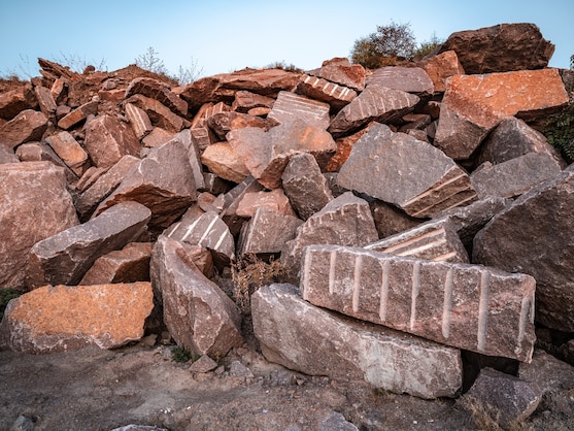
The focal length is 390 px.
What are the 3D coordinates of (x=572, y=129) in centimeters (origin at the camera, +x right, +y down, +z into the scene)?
(334, -101, 456)

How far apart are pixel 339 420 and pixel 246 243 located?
2088 millimetres

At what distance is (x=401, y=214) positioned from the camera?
3738mm

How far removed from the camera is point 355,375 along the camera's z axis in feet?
8.18

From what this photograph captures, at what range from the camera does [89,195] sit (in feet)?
14.6

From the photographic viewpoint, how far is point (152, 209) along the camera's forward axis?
4315mm

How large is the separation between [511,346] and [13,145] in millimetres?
6769

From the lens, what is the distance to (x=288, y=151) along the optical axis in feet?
14.1

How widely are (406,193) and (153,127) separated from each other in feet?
14.8

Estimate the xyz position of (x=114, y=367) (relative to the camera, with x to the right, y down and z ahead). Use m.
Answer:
(-1.21, 1.07, 2.78)

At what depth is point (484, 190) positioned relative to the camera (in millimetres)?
3739

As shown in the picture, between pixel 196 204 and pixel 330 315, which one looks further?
pixel 196 204

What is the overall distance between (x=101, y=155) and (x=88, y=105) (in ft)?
4.05

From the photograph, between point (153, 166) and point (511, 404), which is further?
point (153, 166)

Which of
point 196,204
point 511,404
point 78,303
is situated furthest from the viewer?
point 196,204

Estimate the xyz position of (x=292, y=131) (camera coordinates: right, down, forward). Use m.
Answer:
(0.06, -0.97, 4.52)

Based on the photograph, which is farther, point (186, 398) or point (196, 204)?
point (196, 204)

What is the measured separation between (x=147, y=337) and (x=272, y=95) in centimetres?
444

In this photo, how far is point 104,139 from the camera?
5712 millimetres

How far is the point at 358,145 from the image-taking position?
408cm

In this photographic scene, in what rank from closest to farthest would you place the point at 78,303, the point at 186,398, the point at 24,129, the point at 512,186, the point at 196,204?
the point at 186,398
the point at 78,303
the point at 512,186
the point at 196,204
the point at 24,129

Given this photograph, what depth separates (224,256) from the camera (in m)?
3.98

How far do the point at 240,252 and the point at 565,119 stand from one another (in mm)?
4090
